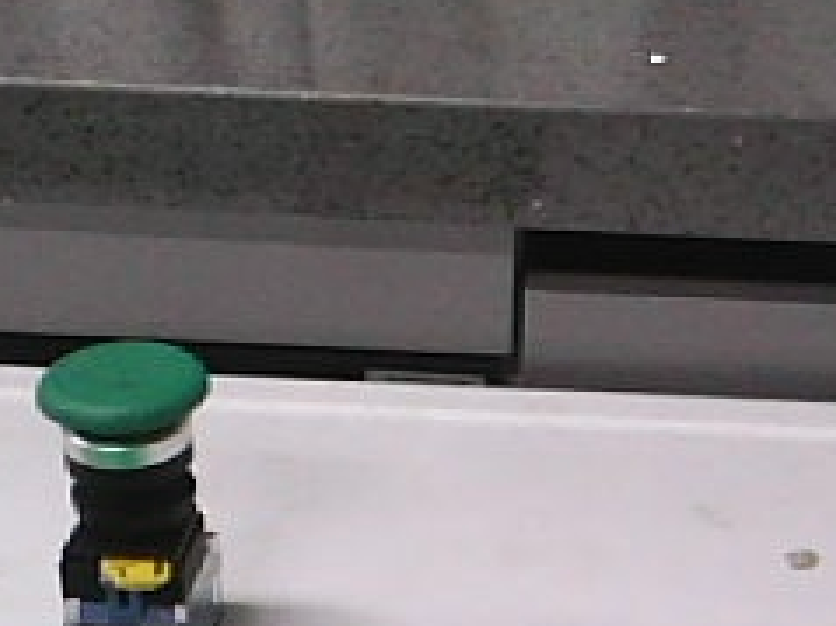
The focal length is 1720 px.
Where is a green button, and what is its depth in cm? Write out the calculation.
Position in the image: (117, 393)
Edges: (36, 391), (204, 391)
Size in pixels = 204 − 36 = 168 px
True size ≈ 3.7 cm
Depth = focal length × true size / size in pixels = 1720 × 3.7 / 168 = 37.9 cm
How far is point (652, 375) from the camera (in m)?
0.561
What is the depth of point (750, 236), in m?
0.514
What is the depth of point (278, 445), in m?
0.522
